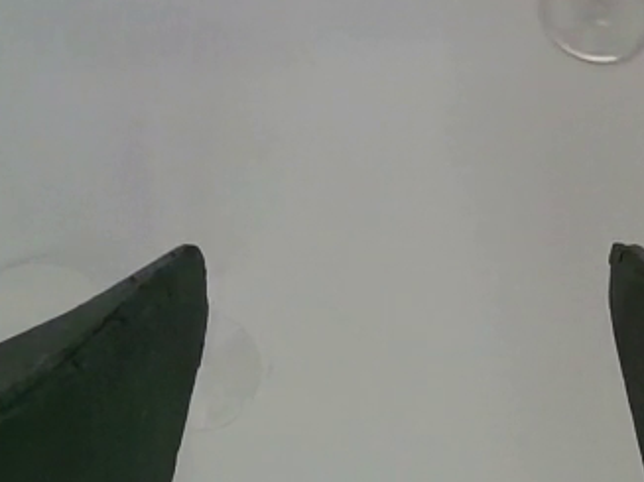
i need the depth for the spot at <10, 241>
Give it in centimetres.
Its depth is about 44.7 cm.
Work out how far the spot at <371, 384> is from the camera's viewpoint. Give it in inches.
The spot at <371, 384> sits about 16.3 in away.
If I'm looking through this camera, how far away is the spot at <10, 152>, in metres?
About 0.457 m from the camera.
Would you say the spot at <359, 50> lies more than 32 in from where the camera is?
No.
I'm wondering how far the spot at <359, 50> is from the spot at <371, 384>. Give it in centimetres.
Close to 19.3 cm.
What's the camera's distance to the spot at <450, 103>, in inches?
I'd estimate 17.3 in.
